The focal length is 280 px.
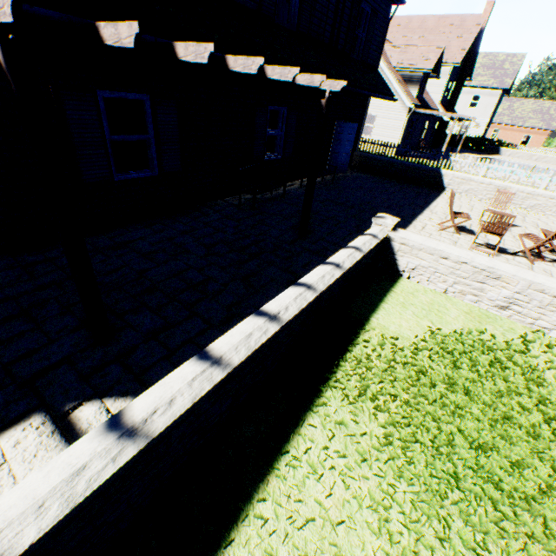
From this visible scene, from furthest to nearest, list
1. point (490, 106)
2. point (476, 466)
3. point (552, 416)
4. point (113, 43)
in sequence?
point (490, 106) → point (552, 416) → point (476, 466) → point (113, 43)

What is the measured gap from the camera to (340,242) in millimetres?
6871

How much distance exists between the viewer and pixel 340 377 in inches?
140

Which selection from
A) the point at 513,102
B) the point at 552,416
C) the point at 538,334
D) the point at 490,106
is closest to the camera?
the point at 552,416

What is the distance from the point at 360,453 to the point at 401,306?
2.87 metres

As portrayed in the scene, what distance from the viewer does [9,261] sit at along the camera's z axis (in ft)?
15.4

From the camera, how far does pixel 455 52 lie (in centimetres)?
2481

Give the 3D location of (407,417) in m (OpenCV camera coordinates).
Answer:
(1.48, 1.60, 3.20)

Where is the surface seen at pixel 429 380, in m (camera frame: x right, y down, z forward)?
(2.01, 1.36, 3.68)

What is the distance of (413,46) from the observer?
20031 mm

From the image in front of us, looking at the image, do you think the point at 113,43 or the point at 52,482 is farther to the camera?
the point at 113,43

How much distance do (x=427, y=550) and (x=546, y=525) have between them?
1.19m

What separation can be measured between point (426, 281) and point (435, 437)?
11.0 ft

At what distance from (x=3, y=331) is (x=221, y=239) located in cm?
386

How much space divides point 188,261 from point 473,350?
197 inches

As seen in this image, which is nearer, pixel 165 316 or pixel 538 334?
pixel 165 316

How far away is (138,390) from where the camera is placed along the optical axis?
3021 millimetres

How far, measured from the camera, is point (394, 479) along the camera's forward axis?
2.71 metres

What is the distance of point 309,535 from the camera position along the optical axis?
2.33 m

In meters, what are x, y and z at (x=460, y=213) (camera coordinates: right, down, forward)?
(5.49, -1.94, 8.35)

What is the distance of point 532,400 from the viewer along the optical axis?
3.50 m

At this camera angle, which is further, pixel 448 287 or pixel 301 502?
pixel 448 287

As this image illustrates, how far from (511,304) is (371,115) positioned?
2118 centimetres
